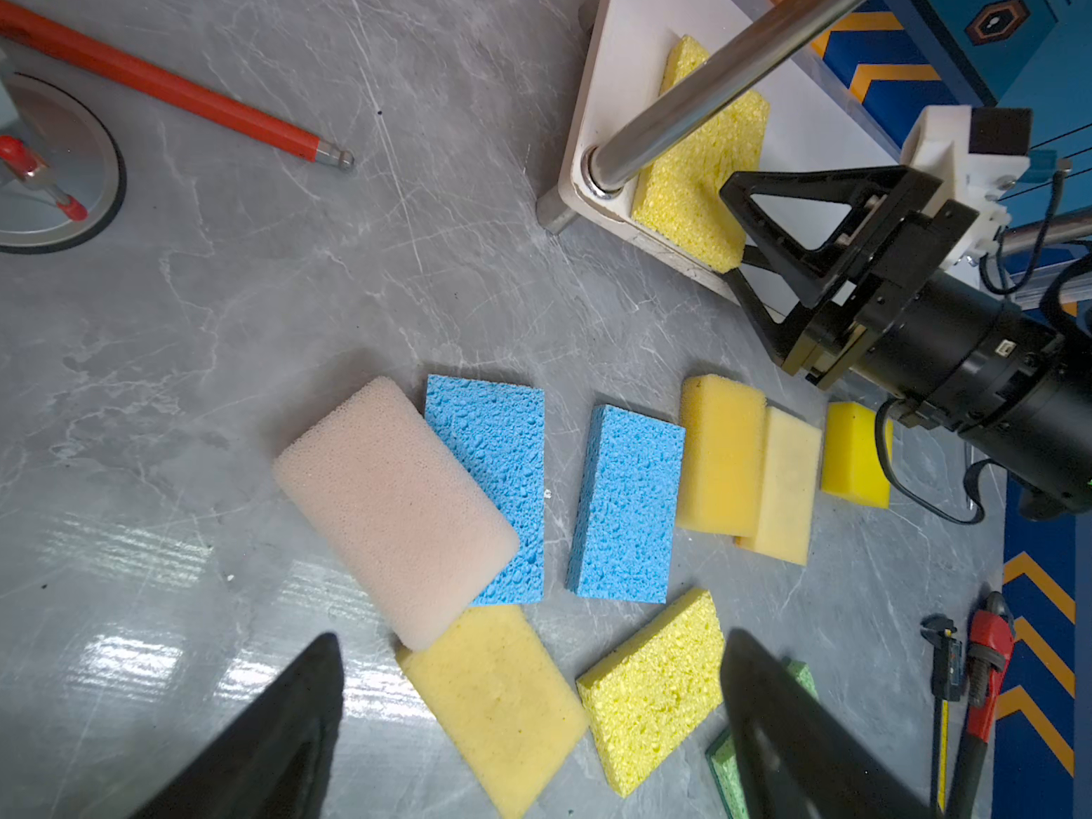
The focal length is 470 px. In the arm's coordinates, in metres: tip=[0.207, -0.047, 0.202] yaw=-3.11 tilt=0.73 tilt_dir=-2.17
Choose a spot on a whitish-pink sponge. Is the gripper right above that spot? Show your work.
Whitish-pink sponge: at (370, 475)
Going straight down, the gripper lands at: (384, 534)
Gap right in the picture ≈ -0.006 m
Gap up in the picture ≈ 0.026 m
Picture right, in the arm's axes = (cos(yaw), sin(yaw)) = (cos(-3.11), sin(-3.11)) = (-1.000, -0.032)
Picture up, in the arm's axes = (-sin(yaw), cos(yaw)) = (0.032, -1.000)
Move = gap right × picture right + gap up × picture up = -0.006 × (-1.000, -0.032) + 0.026 × (0.032, -1.000) = (0.007, -0.026) m
Goal = tip + move = (0.207, -0.047) + (0.007, -0.026) = (0.214, -0.073) m
Distance to move = √(0.007² + (-0.026)²) = 0.027 m
Lined up (within 0.02 m)? 0.027 ≥ 0.02, so no
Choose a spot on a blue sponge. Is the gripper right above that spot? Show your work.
Blue sponge: at (632, 460)
Going straight down, the gripper lands at: (384, 534)
Gap right in the picture ≈ 0.175 m
Gap up in the picture ≈ 0.027 m
Picture right, in the arm's axes = (cos(yaw), sin(yaw)) = (cos(-3.11), sin(-3.11)) = (-1.000, -0.032)
Picture up, in the arm's axes = (-sin(yaw), cos(yaw)) = (0.032, -1.000)
Move = gap right × picture right + gap up × picture up = 0.175 × (-1.000, -0.032) + 0.027 × (0.032, -1.000) = (-0.174, -0.033) m
Goal = tip + move = (0.207, -0.047) + (-0.174, -0.033) = (0.033, -0.080) m
Distance to move = √((-0.174)² + (-0.033)²) = 0.177 m
Lined up (within 0.02 m)? 0.177 ≥ 0.02, so no
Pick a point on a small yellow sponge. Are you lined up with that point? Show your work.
Small yellow sponge: at (651, 688)
Going straight down, the gripper lands at: (384, 534)
Gap right in the picture ≈ 0.188 m
Gap up in the picture ≈ -0.119 m
Picture right, in the arm's axes = (cos(yaw), sin(yaw)) = (cos(-3.11), sin(-3.11)) = (-1.000, -0.032)
Picture up, in the arm's axes = (-sin(yaw), cos(yaw)) = (0.032, -1.000)
Move = gap right × picture right + gap up × picture up = 0.188 × (-1.000, -0.032) + (-0.119) × (0.032, -1.000) = (-0.192, 0.113) m
Goal = tip + move = (0.207, -0.047) + (-0.192, 0.113) = (0.015, 0.066) m
Distance to move = √((-0.192)² + 0.113²) = 0.223 m
Lined up (within 0.02 m)? 0.223 ≥ 0.02, so no
